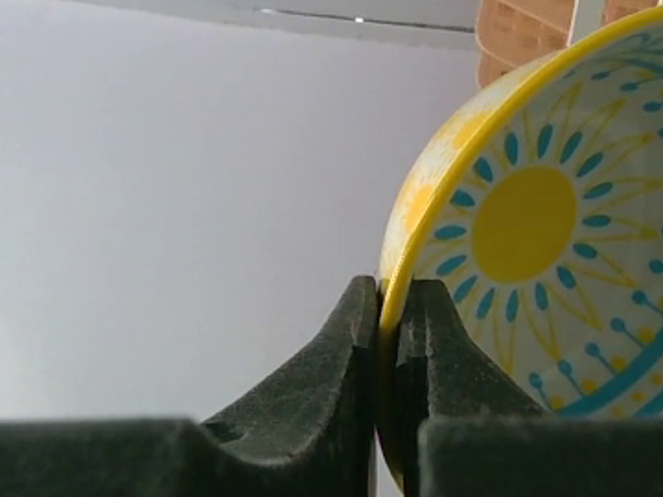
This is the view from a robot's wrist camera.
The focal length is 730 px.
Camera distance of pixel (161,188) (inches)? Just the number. 29.8
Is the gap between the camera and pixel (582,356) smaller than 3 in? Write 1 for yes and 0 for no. 0
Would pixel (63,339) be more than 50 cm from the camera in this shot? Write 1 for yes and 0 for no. 1
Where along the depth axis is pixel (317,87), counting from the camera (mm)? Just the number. 742
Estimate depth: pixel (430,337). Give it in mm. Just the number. 107
